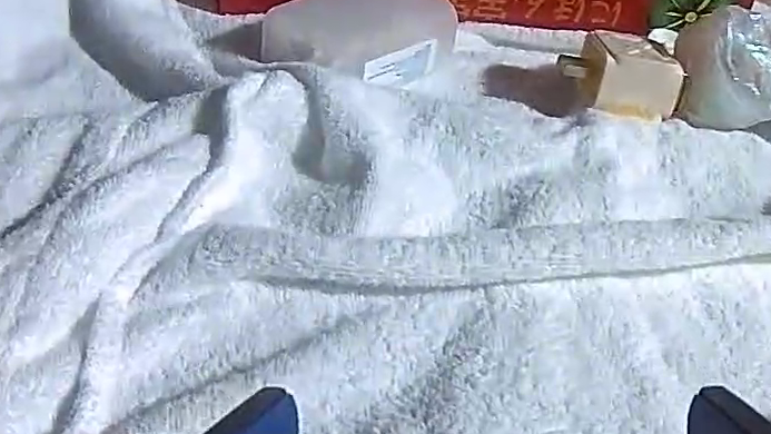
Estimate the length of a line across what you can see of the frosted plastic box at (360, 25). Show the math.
Real size ≈ 9.4 cm
Opposite edges: (271, 9), (454, 43)
Apparent size = √((454 − 271)² + (43 − 9)²) = 186 px
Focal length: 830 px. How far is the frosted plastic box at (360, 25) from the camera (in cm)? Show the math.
Distance = focal length × real size ÷ apparent size = 830 × 9.4 ÷ 186 = 41.9 cm
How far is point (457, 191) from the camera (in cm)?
34.4
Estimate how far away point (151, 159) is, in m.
0.29
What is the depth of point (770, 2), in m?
0.60
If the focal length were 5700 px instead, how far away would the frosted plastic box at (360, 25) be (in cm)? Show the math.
Distance = focal length × real size ÷ apparent size = 5700 × 9.4 ÷ 186 = 288.1 cm
